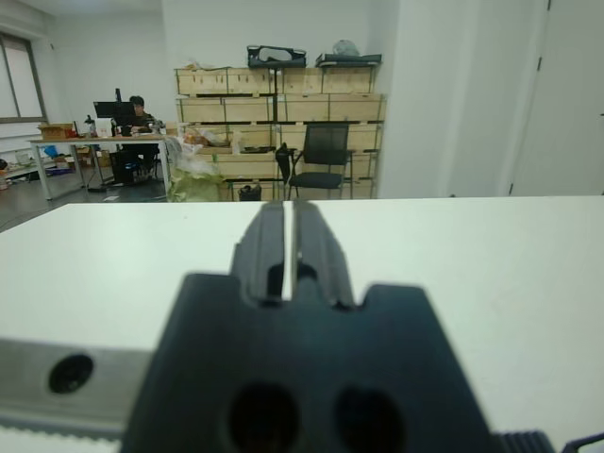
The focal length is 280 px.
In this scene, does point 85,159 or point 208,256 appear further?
point 85,159

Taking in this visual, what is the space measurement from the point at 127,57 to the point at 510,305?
428.9cm

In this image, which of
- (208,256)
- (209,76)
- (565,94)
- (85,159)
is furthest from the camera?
(85,159)

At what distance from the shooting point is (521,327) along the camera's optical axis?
0.240 meters

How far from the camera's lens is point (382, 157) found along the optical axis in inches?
85.14

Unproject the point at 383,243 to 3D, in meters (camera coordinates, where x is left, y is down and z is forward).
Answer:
(-0.132, 0.022, 0.375)

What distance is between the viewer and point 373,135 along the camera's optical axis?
214.2 cm

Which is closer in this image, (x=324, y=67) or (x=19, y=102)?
(x=324, y=67)

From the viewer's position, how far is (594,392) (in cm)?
18.0

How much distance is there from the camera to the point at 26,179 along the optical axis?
332.2cm

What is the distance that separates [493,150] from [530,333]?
2.344 metres

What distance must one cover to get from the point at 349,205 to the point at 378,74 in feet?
6.901

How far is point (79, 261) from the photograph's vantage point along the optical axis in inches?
13.86

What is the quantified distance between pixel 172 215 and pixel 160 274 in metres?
0.184

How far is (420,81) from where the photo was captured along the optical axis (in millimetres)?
1947

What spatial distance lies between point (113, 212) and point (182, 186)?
1425 millimetres

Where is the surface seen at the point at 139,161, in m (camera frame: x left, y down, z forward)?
(1.532, -0.691, 2.911)

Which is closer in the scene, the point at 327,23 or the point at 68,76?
the point at 327,23

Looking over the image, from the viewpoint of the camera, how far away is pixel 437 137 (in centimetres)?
208.0

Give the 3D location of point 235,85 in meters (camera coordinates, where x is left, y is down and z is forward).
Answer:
(0.391, -1.108, 2.164)

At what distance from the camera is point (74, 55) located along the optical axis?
11.105ft

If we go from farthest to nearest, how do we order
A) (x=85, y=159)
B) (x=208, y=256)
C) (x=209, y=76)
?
1. (x=85, y=159)
2. (x=209, y=76)
3. (x=208, y=256)

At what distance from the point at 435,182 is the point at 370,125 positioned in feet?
2.288
